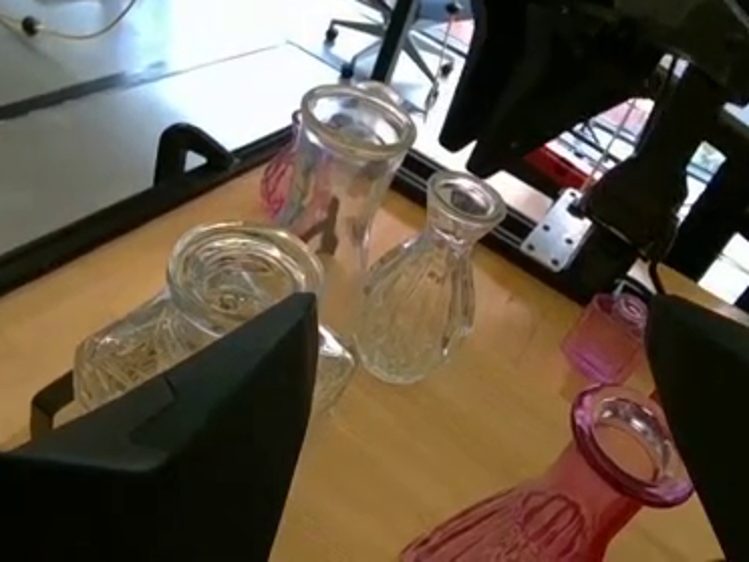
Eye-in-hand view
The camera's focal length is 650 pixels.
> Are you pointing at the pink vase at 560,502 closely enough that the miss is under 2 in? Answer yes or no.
No
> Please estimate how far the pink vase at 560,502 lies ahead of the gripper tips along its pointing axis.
About 4.8 cm
